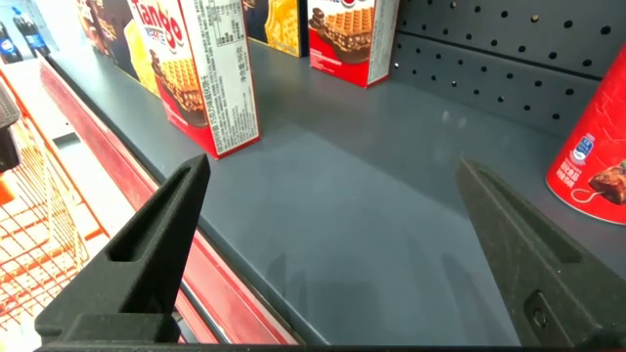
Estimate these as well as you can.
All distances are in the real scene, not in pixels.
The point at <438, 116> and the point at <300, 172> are 6.9 inches apart.
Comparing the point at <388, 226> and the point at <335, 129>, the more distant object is the point at <335, 129>.
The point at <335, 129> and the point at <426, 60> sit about 6.1 inches from each other.
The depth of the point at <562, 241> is 3.2 inches.
